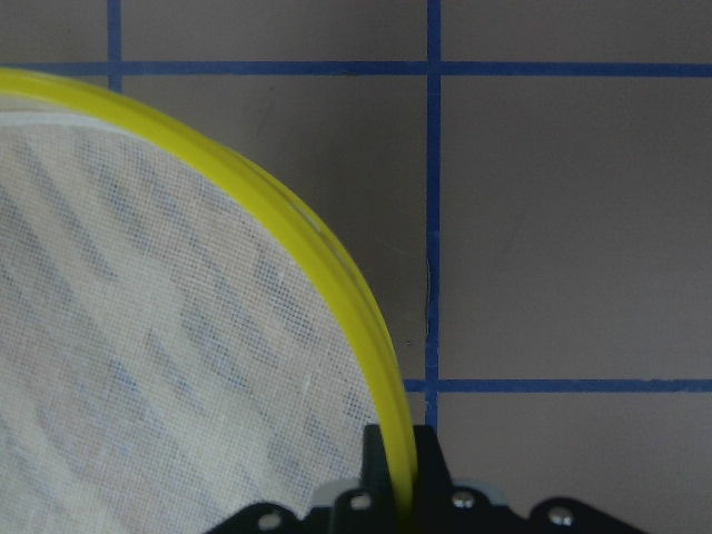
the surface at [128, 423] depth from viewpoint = 233 mm
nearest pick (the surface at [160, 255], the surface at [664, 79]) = the surface at [160, 255]
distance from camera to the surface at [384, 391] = 132 mm
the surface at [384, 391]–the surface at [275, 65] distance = 313 mm
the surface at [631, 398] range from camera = 398 mm
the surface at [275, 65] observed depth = 379 mm
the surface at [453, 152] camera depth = 384 mm
